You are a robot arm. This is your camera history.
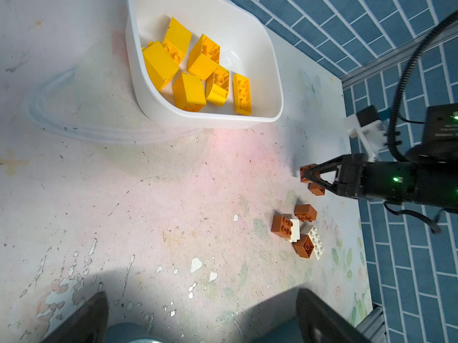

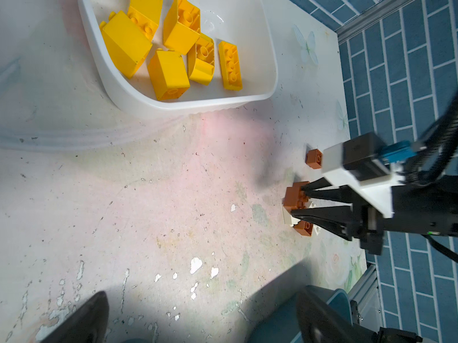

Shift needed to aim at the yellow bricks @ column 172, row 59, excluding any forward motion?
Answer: Adjust 0.031 m left and 0.111 m up.
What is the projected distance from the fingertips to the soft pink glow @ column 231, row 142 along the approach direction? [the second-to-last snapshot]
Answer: 0.277 m.
